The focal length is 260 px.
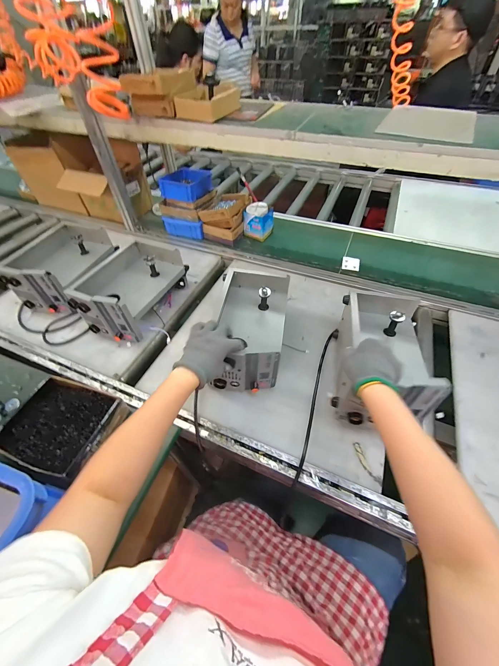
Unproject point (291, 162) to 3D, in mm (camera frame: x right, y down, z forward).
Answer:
(256, -1040, 1609)

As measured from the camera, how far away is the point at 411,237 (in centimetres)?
108.3

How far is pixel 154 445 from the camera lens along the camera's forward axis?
1.314 ft

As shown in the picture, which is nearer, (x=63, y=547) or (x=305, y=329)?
(x=63, y=547)

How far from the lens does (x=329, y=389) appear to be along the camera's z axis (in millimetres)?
649

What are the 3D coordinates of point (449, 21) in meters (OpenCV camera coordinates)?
(0.884, -1.376, 1.170)

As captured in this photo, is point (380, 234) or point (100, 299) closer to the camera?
point (100, 299)

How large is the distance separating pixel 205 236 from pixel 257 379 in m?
0.702

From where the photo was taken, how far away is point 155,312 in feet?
2.608

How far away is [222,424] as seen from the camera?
0.614 meters

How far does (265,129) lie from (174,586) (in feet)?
3.049

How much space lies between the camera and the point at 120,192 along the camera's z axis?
1.023 meters

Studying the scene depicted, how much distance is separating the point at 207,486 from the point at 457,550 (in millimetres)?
1091

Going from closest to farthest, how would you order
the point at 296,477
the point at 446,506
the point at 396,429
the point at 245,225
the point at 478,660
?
the point at 478,660 → the point at 446,506 → the point at 396,429 → the point at 296,477 → the point at 245,225

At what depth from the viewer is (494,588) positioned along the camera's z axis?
8.68 inches

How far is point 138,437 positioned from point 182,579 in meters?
0.187

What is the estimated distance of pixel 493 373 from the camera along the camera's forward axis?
64.3 centimetres

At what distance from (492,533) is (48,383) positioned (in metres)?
0.781

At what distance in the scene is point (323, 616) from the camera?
462 mm

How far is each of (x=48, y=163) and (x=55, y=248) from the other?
2.507 feet

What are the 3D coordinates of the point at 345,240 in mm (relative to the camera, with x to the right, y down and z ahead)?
(376, -361, 1036)

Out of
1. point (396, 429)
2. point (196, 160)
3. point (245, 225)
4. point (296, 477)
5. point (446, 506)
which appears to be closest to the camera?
point (446, 506)
